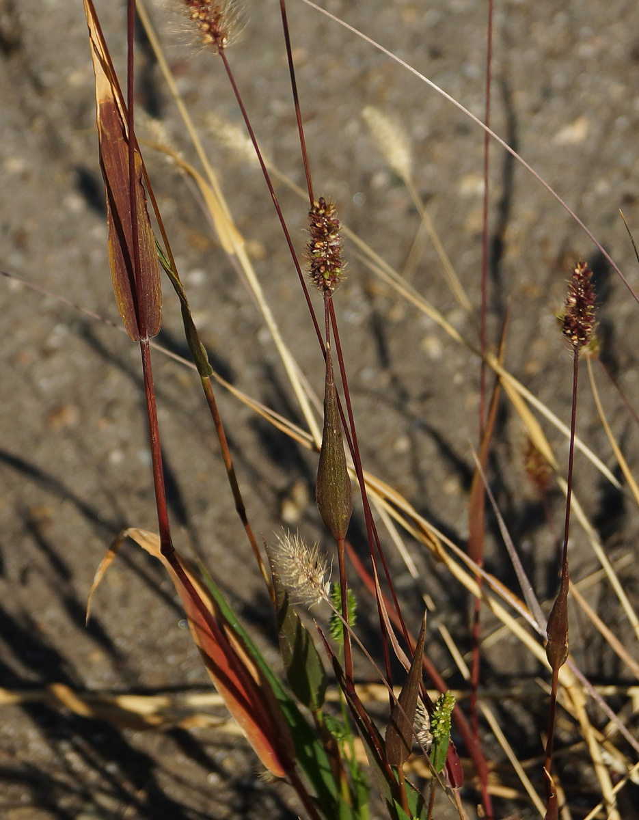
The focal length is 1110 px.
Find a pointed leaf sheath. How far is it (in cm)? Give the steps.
Location: (222, 660)
Edge pixels: (131, 527), (294, 766)
Size in the image = √((294 − 131)² + (766 − 527)²) = 289 px
Real size ≈ 4.9 cm
Depth = focal length × real size / size in the image = 1110 × 4.9 / 289 = 18.8 cm
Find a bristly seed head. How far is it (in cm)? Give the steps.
Location: (324, 247)
Edge pixels: (322, 197), (327, 294)
Size in the image = √((327 − 322)² + (294 − 197)²) = 97 px
Real size ≈ 1.3 cm
Depth = focal length × real size / size in the image = 1110 × 1.3 / 97 = 14.9 cm
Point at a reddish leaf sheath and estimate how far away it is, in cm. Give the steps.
Location: (121, 231)
Edge pixels: (107, 100), (145, 337)
Size in the image = √((145 − 107)² + (337 − 100)²) = 240 px
Real size ≈ 3.5 cm
Depth = focal length × real size / size in the image = 1110 × 3.5 / 240 = 16.2 cm
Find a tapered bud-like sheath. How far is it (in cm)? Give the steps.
Location: (333, 465)
Edge pixels: (327, 345), (336, 540)
Size in the image = √((336 − 327)² + (540 − 345)²) = 195 px
Real size ≈ 2.7 cm
Depth = focal length × real size / size in the image = 1110 × 2.7 / 195 = 15.4 cm
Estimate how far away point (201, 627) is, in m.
0.184
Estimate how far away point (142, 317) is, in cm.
15.8
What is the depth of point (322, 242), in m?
0.142
